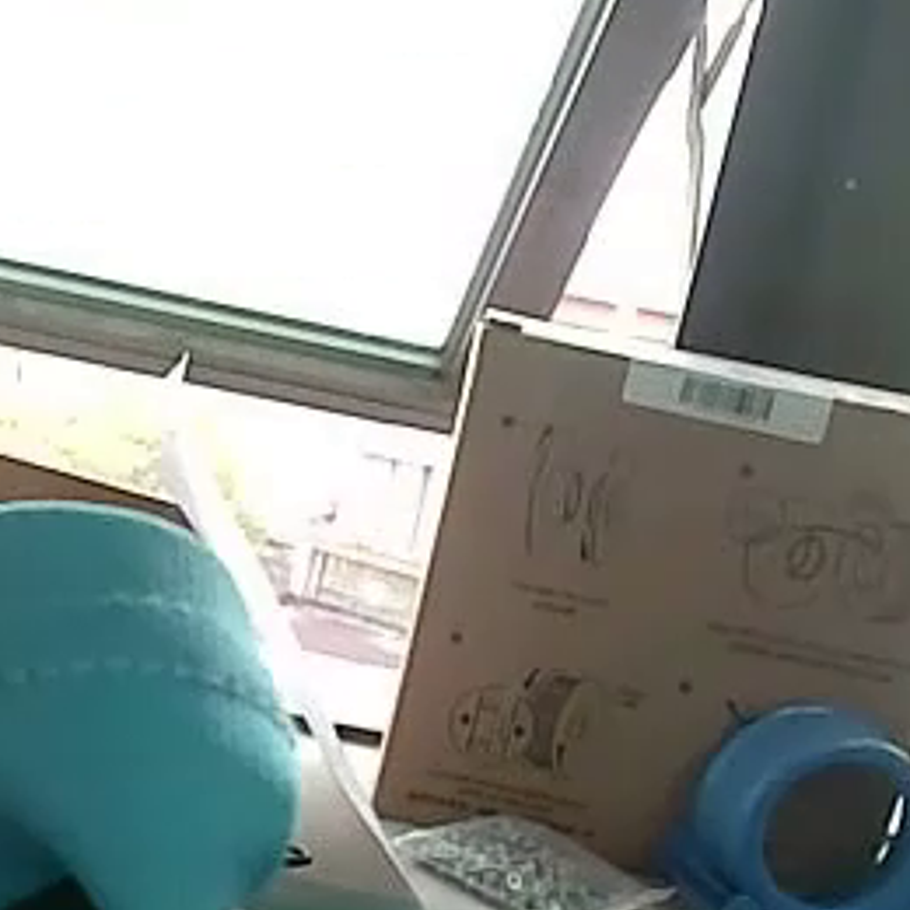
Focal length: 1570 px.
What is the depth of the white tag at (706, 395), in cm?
52.6
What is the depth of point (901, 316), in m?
0.620
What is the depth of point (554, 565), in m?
0.563
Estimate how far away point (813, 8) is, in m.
0.596
